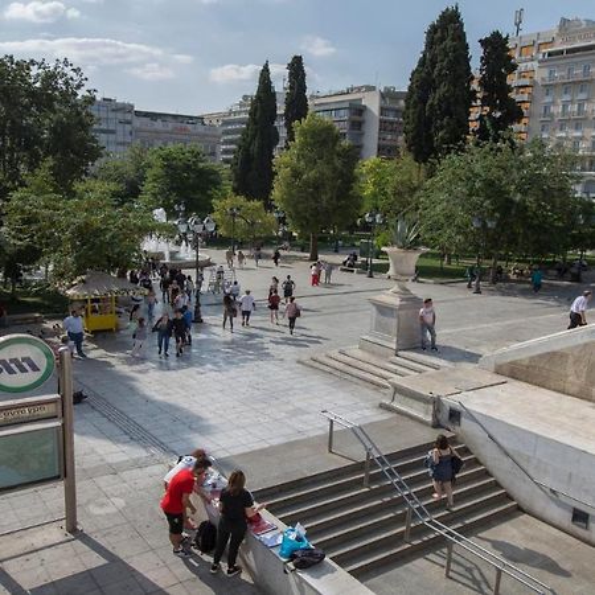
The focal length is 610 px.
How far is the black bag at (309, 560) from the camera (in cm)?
686.1
